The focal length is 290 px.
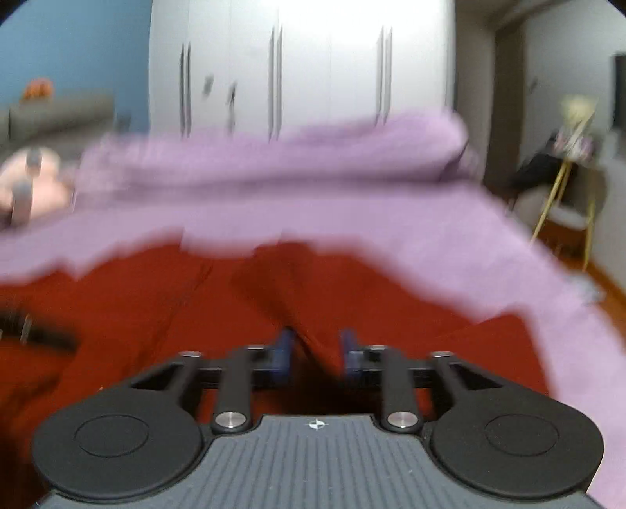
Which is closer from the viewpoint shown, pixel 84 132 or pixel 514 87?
pixel 84 132

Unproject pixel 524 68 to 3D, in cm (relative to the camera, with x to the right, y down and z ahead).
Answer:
(215.0, -204.7, 190.9)

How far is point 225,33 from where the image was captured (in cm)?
166.8

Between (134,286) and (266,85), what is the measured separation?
6.834 ft

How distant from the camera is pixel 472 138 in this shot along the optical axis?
310.2cm

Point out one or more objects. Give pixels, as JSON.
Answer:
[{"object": "red sleeve", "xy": [313, 313]}, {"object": "wooden floor", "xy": [603, 274]}]

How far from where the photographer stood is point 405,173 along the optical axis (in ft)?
2.356

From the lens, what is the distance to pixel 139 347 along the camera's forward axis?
0.216 metres

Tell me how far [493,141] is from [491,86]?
2.591ft

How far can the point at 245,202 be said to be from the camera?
656 mm

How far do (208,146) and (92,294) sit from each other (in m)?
0.754

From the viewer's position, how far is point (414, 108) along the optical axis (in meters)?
1.809

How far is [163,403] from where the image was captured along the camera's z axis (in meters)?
0.057

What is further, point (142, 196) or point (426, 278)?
point (142, 196)

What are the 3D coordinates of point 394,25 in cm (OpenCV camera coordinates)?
(55.2, -172.7, 150.5)

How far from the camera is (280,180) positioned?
70.8 cm

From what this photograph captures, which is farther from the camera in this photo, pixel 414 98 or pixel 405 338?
pixel 414 98

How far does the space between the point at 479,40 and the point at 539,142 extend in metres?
1.798
